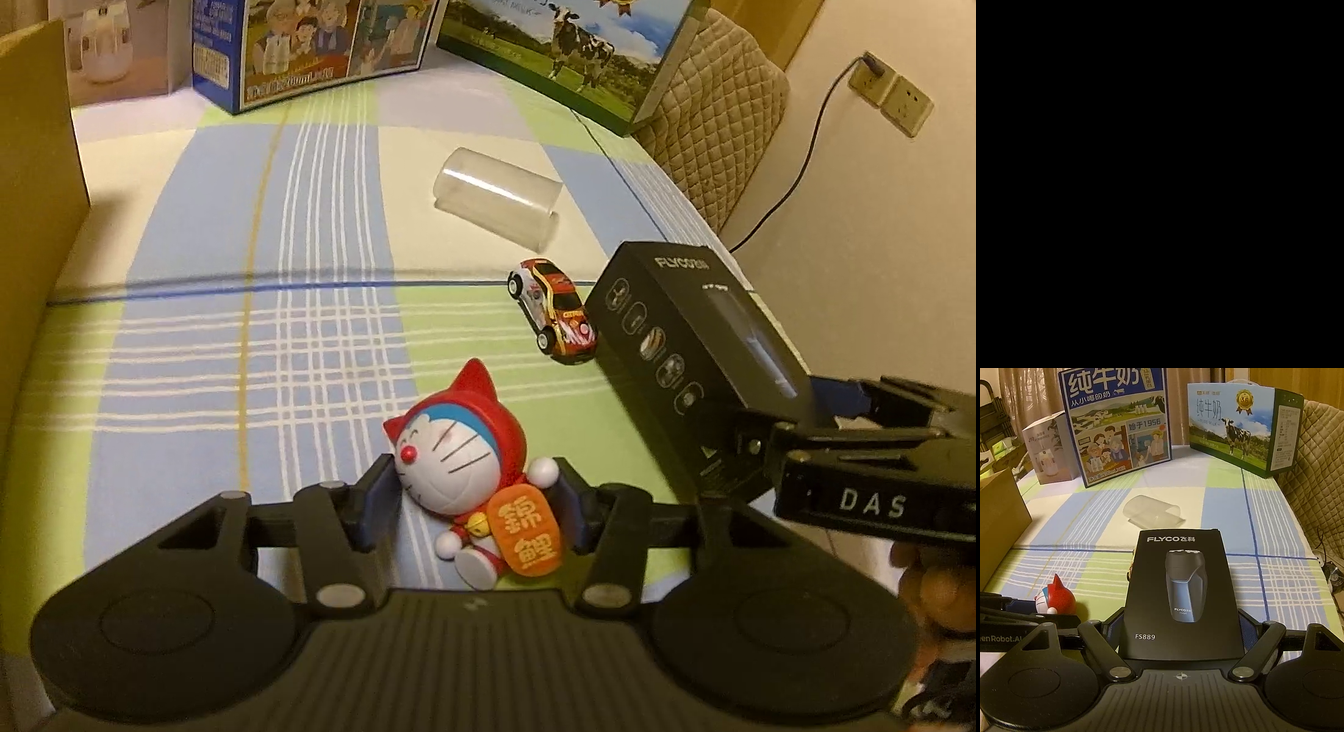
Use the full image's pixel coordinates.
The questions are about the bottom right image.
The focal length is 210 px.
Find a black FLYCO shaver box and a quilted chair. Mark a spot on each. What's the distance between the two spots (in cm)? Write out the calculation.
Black FLYCO shaver box: pixel (1182, 589), depth: about 13.5 cm
Quilted chair: pixel (1336, 480), depth: about 50.0 cm
Difference in the image plane: about 56.8 cm
Depth difference = 50.0 - 13.5 = 36.5 cm
Straight-line distance = sqrt(difference in the image plane^2 + depth difference^2) = sqrt(56.8^2 + 36.5^2) = 67.5 cm
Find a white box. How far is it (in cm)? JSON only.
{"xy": [1046, 449], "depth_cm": 38.8}
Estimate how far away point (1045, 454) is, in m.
0.398
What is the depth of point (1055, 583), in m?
0.182
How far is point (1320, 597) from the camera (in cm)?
20.4
